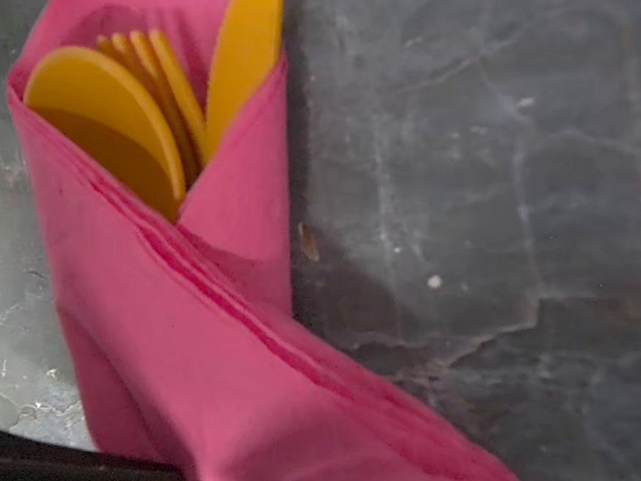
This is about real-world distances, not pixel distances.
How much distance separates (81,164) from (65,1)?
37 millimetres

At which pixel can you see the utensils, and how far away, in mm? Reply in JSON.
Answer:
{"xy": [102, 110], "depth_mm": 94}

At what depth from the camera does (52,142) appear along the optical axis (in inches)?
3.69

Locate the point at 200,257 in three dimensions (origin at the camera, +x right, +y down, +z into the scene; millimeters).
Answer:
(-22, 3, 87)

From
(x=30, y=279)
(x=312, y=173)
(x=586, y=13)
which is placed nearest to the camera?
(x=586, y=13)

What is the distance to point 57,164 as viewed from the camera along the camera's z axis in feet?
0.305

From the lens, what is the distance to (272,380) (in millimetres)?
86

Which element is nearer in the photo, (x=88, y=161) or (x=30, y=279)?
(x=88, y=161)

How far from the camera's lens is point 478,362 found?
8.7 cm

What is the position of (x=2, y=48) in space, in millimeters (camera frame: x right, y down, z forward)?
(-92, -52, 132)

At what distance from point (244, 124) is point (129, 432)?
2.79 inches

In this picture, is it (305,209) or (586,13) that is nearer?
(586,13)

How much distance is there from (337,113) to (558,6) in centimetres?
3.4

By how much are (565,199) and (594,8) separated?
0.023 metres

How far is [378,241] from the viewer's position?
0.301 feet

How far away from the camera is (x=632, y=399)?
0.257ft

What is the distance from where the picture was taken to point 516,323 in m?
0.084

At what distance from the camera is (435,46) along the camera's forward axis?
8.3 cm
